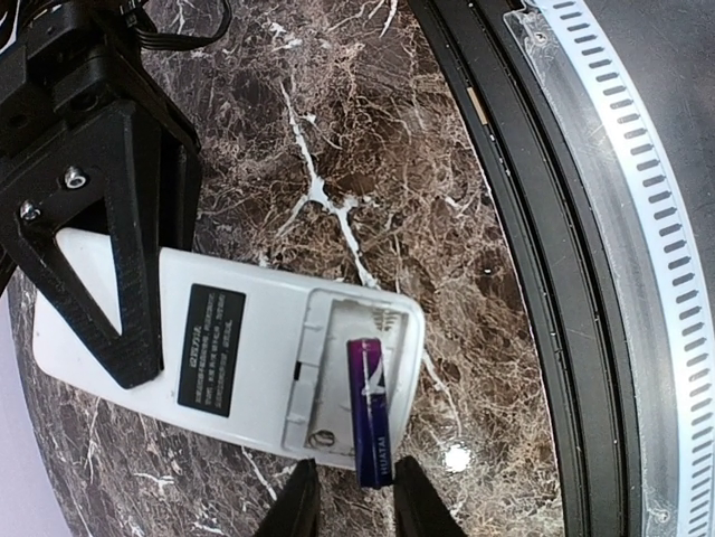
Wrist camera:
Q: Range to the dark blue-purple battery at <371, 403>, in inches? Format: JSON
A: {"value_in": 3.9}
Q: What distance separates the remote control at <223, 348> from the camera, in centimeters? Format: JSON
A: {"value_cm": 10.2}
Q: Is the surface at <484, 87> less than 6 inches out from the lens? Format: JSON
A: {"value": false}
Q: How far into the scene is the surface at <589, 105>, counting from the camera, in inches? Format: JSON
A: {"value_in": 7.9}
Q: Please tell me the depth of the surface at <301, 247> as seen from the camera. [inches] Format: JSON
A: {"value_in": 10.6}
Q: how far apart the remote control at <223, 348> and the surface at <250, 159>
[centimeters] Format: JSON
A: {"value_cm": 22.0}
